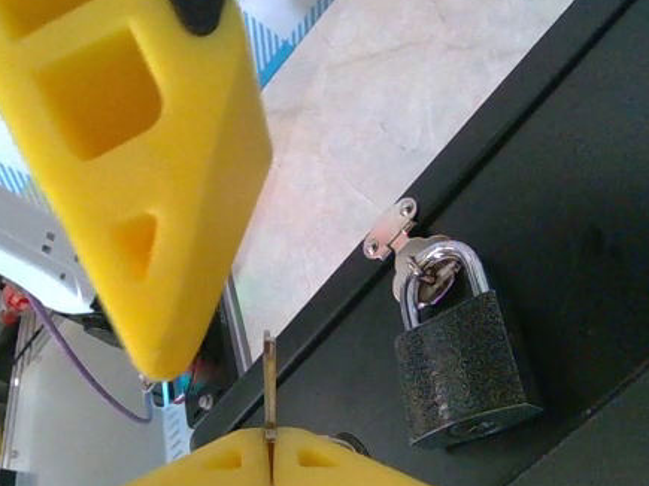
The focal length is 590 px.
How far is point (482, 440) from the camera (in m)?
0.14
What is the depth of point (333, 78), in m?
0.59
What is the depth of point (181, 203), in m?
0.06
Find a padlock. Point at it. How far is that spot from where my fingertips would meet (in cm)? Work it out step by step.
Where the fingertips would meet: at (271, 463), depth: about 9.3 cm
Padlock: at (469, 388), depth: about 13.1 cm
Forward = object depth - fingertip depth = 13.1 - 9.3 = 3.8 cm
Right of the fingertips: about 4.5 cm
Down from the fingertips: about -0.2 cm
Straight-line distance = sqrt(forward^2 + right^2 + down^2) = sqrt(3.8^2 + 4.5^2 + (-0.2)^2) = 5.9 cm
